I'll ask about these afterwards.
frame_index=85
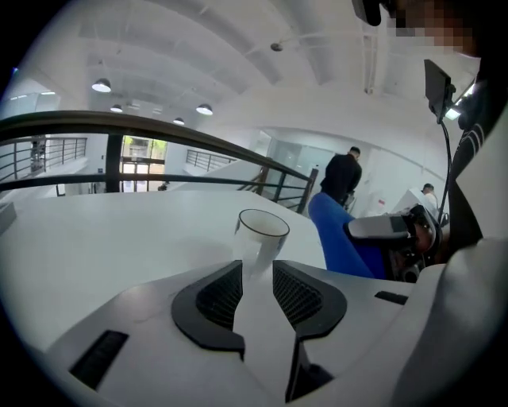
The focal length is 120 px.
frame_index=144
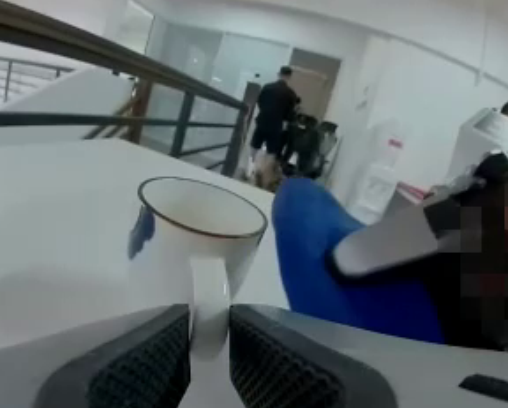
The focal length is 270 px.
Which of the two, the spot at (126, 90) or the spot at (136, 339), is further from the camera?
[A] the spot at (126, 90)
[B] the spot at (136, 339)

A

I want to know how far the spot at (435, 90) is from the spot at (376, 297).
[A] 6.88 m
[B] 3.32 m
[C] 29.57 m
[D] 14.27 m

B

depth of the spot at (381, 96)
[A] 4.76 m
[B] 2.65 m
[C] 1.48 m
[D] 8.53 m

B

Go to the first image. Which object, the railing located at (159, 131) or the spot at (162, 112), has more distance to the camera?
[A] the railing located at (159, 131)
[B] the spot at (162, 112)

B

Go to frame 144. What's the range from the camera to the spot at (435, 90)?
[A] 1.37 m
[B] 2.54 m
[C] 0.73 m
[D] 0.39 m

B

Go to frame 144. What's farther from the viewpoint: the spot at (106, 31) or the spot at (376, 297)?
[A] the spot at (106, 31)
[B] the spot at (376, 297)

A

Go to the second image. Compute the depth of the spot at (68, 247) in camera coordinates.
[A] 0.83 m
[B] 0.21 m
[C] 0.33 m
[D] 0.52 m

B

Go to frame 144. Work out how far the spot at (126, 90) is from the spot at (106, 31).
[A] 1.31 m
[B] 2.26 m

A

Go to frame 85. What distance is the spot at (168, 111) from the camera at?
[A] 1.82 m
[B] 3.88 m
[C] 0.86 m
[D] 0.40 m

B

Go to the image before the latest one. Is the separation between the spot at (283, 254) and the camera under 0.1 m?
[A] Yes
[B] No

B

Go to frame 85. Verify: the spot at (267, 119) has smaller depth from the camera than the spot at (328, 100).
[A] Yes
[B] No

B

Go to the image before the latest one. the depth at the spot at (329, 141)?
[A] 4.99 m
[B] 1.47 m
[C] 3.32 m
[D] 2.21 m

C

